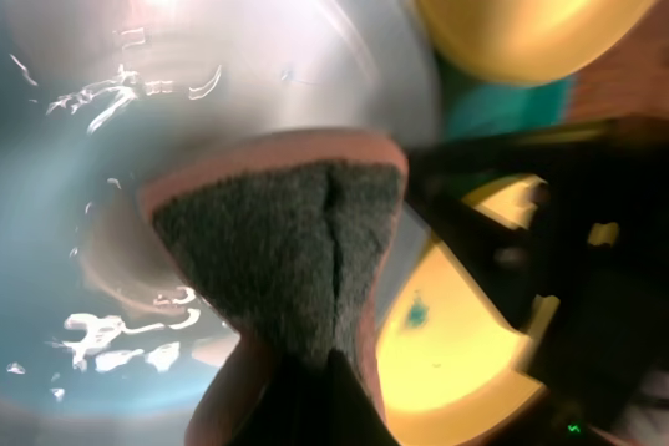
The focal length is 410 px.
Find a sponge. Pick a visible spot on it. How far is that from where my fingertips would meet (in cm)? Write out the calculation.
Where the fingertips would meet: pixel (309, 368), depth ≈ 9.5 cm
Sponge: pixel (274, 217), depth ≈ 8.7 cm
Ahead = object depth - fingertip depth = 8.7 - 9.5 = -0.8 cm
Right of the fingertips ≈ -0.7 cm
Down from the fingertips ≈ -3.5 cm
Total distance = sqrt(ahead^2 + right^2 + down^2) = sqrt((-0.8)^2 + (-0.7)^2 + (-3.5)^2) = 3.7 cm
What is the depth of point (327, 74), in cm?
14.1
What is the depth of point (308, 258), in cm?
8.6
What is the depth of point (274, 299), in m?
0.09
